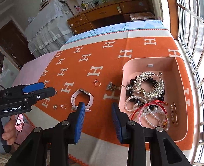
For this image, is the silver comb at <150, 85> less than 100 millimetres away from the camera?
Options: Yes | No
No

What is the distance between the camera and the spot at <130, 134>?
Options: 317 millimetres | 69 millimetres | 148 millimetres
69 millimetres

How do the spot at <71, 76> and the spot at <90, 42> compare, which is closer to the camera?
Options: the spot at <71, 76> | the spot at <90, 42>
the spot at <71, 76>

